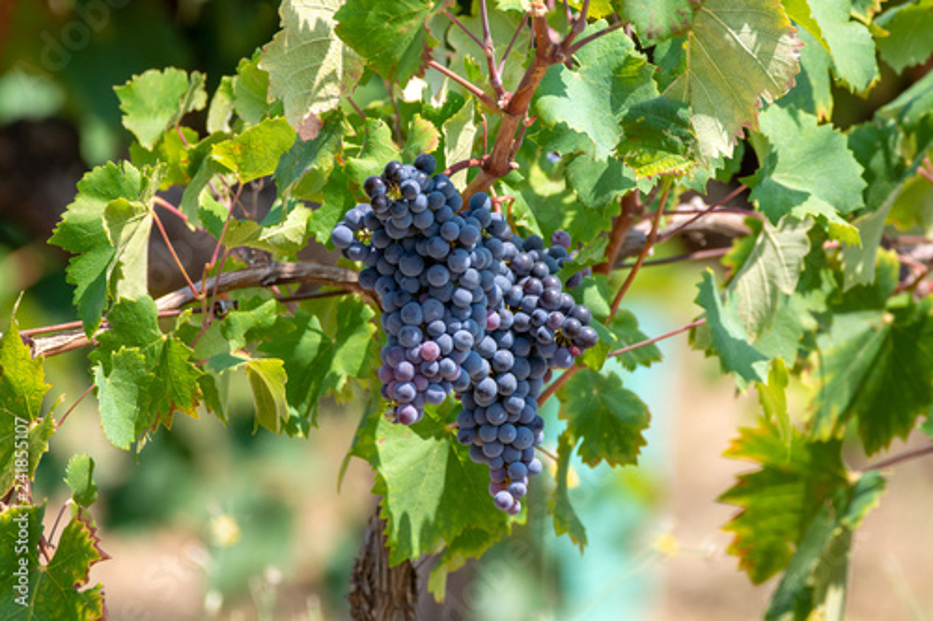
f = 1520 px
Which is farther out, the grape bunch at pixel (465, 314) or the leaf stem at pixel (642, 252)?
The leaf stem is further.
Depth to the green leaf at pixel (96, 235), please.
Roughly 828 millimetres.
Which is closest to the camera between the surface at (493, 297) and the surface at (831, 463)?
That would be the surface at (493, 297).
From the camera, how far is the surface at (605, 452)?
Estimated at 944 millimetres.
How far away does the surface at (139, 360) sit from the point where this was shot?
814 millimetres, roughly.
